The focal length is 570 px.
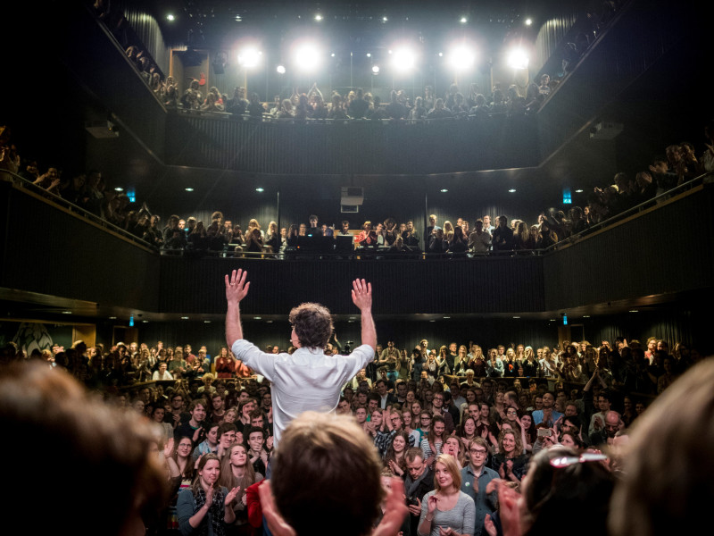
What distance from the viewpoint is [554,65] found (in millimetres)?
17297

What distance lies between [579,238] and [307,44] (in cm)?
1123

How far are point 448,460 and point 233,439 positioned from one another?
291cm

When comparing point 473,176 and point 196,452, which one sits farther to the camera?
point 473,176

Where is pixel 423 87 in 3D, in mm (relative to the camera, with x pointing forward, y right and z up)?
(20641, 2428, 6600)

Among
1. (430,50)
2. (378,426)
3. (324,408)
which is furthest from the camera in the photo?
(430,50)

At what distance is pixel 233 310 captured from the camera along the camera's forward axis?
3213 millimetres

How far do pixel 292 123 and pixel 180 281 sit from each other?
5.52m

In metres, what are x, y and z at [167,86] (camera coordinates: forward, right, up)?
(15.58, -5.23, 5.01)

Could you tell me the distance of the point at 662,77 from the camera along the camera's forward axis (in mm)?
10516

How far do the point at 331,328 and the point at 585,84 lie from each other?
11605mm

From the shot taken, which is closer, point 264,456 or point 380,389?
point 264,456

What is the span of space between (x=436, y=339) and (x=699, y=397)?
1871cm

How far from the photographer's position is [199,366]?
1538 centimetres

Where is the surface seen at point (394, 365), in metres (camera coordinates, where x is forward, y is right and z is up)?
(15.47, 1.04, -2.67)

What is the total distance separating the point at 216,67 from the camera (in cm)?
1825

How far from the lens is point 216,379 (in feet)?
43.3

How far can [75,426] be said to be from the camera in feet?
2.68

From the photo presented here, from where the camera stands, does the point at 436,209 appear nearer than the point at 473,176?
No

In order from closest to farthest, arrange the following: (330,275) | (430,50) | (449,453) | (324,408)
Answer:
(324,408), (449,453), (330,275), (430,50)

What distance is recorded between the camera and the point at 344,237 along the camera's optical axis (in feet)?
50.8

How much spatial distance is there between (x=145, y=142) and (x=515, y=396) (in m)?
10.5

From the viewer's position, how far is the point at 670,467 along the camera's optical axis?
2.31 feet
